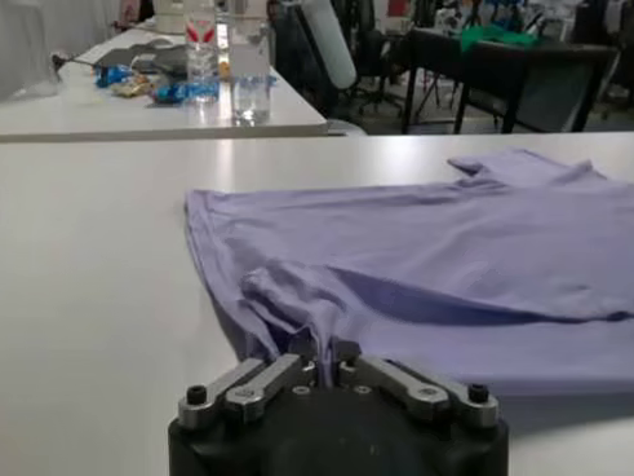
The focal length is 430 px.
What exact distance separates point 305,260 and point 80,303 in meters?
0.168

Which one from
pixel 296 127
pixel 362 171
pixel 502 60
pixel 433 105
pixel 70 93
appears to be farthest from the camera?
pixel 433 105

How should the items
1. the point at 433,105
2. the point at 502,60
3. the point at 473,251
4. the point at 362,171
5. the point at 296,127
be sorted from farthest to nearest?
1. the point at 433,105
2. the point at 502,60
3. the point at 296,127
4. the point at 362,171
5. the point at 473,251

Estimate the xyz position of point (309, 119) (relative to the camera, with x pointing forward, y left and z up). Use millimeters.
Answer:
(717, 14, 199)

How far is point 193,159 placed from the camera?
1.789ft

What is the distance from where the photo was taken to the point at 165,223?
402 mm

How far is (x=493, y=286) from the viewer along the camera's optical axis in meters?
0.323

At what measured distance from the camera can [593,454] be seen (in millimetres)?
219

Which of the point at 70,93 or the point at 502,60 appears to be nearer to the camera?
the point at 70,93

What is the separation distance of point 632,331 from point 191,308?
0.306 meters

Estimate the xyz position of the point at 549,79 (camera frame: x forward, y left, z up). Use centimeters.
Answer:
(208.8, -112.4, 76.5)

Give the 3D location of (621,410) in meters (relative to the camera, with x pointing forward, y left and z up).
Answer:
(0.245, -0.174, -0.098)

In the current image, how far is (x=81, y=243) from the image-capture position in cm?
36.3

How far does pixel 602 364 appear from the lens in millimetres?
277

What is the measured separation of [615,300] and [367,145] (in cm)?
38.4

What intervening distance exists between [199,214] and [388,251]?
0.591 feet

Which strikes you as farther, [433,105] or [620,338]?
[433,105]

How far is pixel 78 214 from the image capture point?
16.11 inches

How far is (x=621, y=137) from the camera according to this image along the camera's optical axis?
719 mm

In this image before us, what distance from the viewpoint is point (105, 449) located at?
205 millimetres

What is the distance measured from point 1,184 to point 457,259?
1.599ft

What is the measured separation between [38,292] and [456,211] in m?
0.378

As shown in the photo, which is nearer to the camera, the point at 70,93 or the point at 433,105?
the point at 70,93
